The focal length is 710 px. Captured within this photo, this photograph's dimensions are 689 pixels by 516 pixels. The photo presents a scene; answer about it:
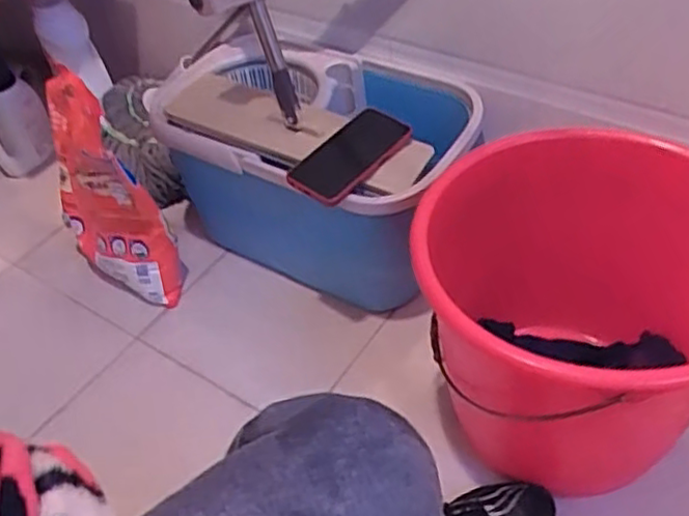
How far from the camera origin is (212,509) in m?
0.356

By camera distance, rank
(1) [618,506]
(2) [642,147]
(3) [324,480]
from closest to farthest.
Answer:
1. (3) [324,480]
2. (2) [642,147]
3. (1) [618,506]

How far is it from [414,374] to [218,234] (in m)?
0.404

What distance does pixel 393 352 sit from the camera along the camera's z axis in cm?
103.3

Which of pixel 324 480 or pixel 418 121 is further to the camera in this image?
pixel 418 121

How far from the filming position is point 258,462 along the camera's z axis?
1.203 ft

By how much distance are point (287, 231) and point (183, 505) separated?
66.4cm

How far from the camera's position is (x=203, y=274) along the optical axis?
47.35 inches

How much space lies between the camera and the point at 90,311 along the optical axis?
1.152 meters

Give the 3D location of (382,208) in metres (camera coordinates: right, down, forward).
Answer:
(0.046, -0.060, 0.862)

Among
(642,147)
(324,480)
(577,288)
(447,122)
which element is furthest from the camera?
(447,122)

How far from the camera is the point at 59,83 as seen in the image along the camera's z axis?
105.4cm

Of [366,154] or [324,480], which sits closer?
[324,480]

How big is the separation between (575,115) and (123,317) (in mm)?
732

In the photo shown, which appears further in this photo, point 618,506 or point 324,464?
point 618,506

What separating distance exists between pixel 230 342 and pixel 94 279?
0.264 m

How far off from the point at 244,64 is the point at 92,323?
47.9cm

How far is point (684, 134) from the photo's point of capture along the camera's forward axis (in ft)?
2.832

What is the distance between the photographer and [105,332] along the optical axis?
3.704 ft

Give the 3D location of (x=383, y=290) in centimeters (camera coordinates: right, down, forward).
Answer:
(5.7, 4.8, 104.5)

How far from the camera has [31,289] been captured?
3.927 ft

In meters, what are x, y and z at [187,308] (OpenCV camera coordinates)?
(-0.255, 0.082, 1.153)

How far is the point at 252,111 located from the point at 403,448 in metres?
0.676
